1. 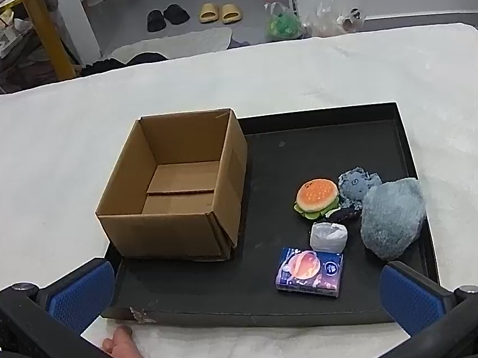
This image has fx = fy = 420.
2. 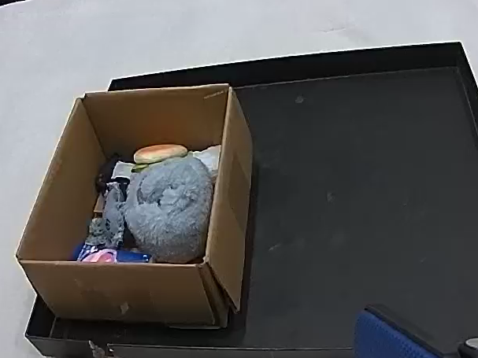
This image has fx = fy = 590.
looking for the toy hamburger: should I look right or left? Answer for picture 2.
left
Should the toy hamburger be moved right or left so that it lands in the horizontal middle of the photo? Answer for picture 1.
left
